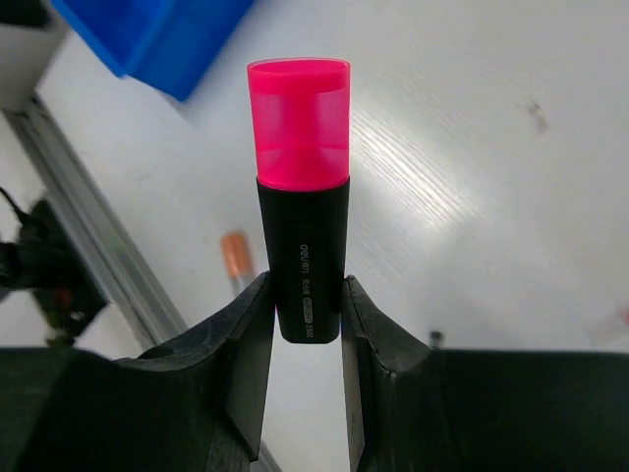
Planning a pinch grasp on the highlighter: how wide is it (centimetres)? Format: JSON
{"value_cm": 2.6}
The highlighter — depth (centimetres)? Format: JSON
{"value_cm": 9.1}
